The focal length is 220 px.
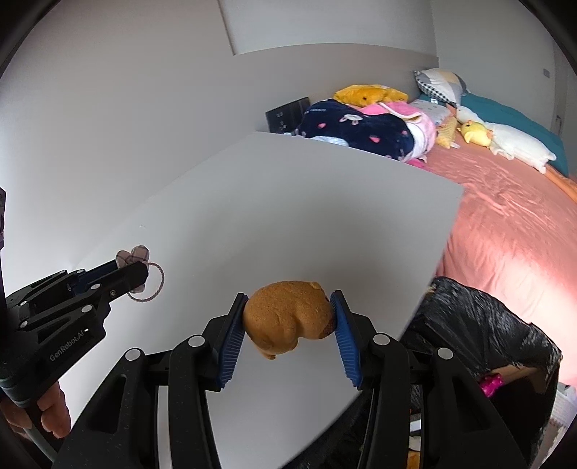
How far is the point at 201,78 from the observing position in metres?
0.372

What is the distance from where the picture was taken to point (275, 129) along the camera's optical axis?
0.573 metres

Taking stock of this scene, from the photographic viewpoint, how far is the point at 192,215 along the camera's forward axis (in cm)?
32.3

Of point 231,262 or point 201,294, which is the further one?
point 231,262

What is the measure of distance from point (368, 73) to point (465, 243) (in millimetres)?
800

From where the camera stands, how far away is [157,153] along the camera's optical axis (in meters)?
0.388

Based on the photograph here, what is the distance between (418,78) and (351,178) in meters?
1.559

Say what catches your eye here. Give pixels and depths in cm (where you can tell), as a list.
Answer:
- black bag (485, 332)
- brown toy (287, 318): 9.7 cm
- desk (289, 216): 27.4 cm

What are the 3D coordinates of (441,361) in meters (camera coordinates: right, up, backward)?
(0.054, -0.044, -0.055)

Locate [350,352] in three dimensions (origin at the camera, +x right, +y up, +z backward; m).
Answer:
(0.024, -0.045, -0.075)

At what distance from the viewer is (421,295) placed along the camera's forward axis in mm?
169

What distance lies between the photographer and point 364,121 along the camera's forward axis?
0.454 meters

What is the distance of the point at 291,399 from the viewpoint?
5.29 inches

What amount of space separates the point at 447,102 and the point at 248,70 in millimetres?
1484

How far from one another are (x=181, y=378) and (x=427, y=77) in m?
1.873

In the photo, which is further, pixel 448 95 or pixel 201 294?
pixel 448 95

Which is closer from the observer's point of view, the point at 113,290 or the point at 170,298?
the point at 113,290

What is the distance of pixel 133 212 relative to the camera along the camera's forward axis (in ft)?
1.283
